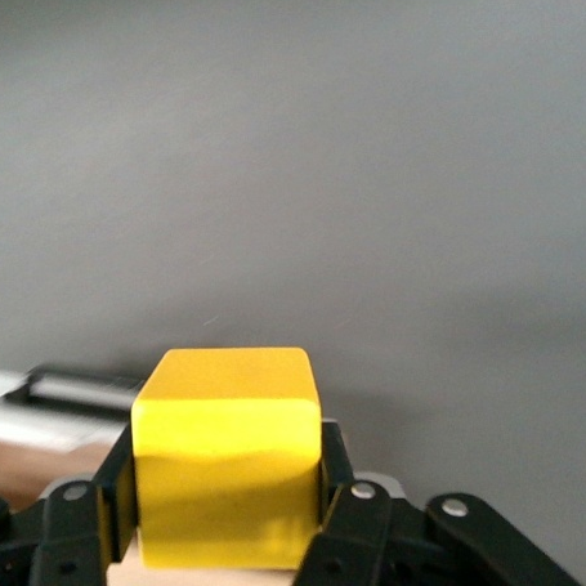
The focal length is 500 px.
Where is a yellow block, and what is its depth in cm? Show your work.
Position in the image: (227, 424)
Edge pixels: (135, 457), (320, 457)
Span in pixels = 320 - 135 = 185 px
Actual span: about 4.7 cm
Depth = focal length * actual span / span in pixels = 500 * 4.7 / 185 = 12.7 cm
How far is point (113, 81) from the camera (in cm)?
48.0
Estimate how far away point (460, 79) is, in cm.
42.9
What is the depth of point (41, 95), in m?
0.495
